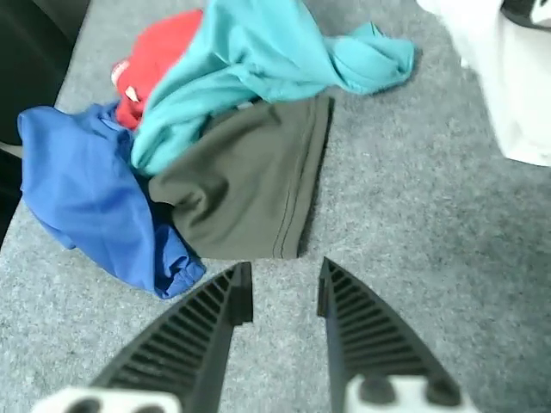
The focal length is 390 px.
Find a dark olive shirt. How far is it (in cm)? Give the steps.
Pixel: (245, 181)
Edges: (153, 178), (318, 178)
Apparent size = 318 - 153 = 165 px
Physical size ~ 14.0 cm
Depth = focal length * physical size / apparent size = 390 * 14.0 / 165 = 33.1 cm
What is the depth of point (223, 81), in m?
0.34
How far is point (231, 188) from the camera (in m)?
0.34
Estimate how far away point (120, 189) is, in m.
0.33
